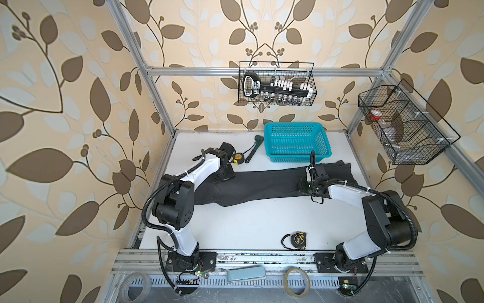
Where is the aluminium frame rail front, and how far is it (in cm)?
(124, 260), 77.1 cm
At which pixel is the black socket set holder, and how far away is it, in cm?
(272, 90), 87.2 cm
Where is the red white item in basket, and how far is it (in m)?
(376, 116), 0.823 m
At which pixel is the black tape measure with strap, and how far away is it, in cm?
(299, 240), 78.5 cm
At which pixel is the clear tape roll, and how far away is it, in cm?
(124, 286), 67.9 cm
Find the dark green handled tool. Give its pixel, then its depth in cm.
(259, 139), 116.8 cm
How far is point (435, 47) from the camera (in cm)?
70.2
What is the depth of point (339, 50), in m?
0.873
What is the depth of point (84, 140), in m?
0.616
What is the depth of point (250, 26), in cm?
79.7
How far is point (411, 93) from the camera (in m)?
0.791
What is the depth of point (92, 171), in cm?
64.6
